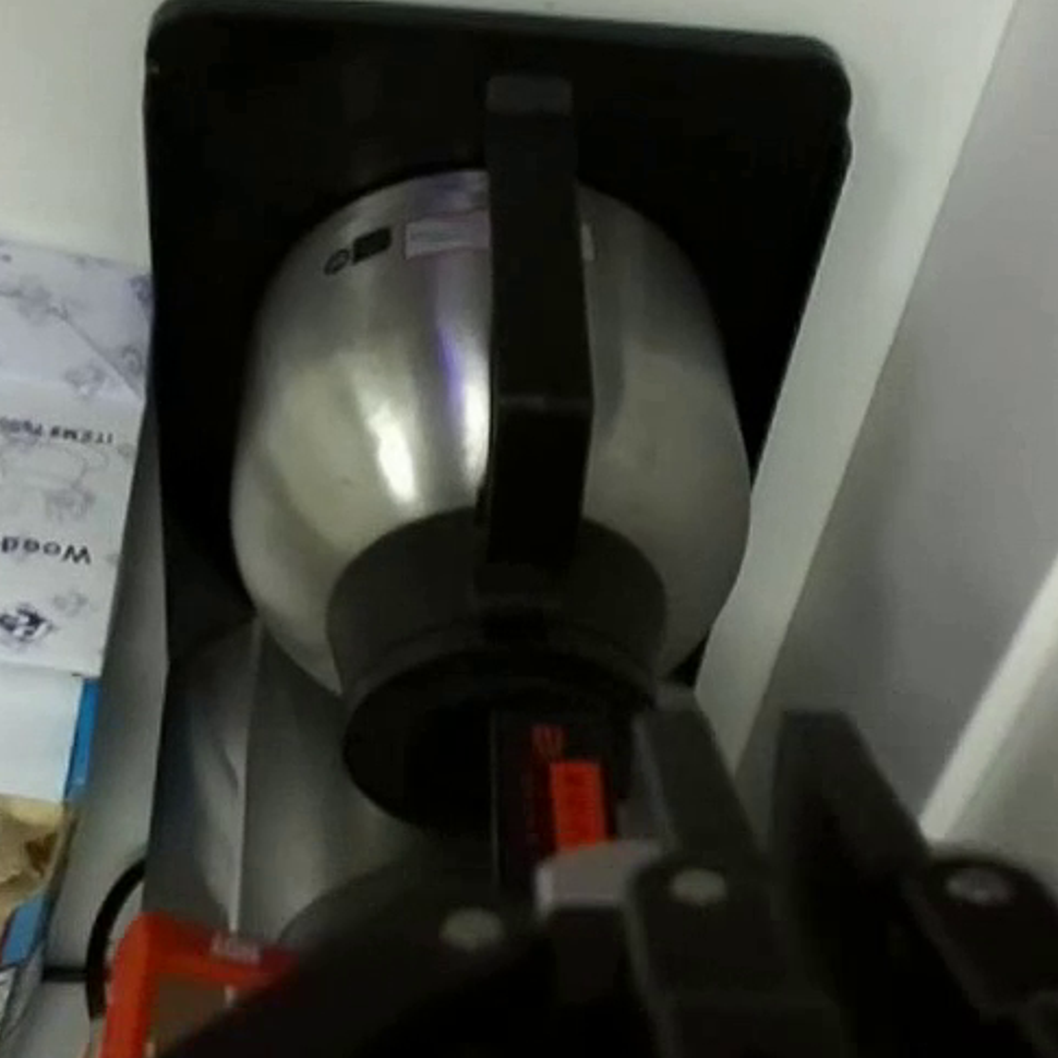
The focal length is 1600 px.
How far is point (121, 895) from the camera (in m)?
0.665
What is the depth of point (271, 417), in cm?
47.8
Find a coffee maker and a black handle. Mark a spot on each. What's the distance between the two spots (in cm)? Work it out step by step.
Coffee maker: pixel (491, 208), depth ≈ 41.6 cm
Black handle: pixel (539, 343), depth ≈ 39.3 cm
Offset in the image plane ≈ 4.1 cm
Depth offset = 41.6 - 39.3 = 2.3 cm
Distance = √(offset in the image plane² + depth offset²) = √(4.1² + 2.3²) = 4.7 cm
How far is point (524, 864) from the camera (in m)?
0.294
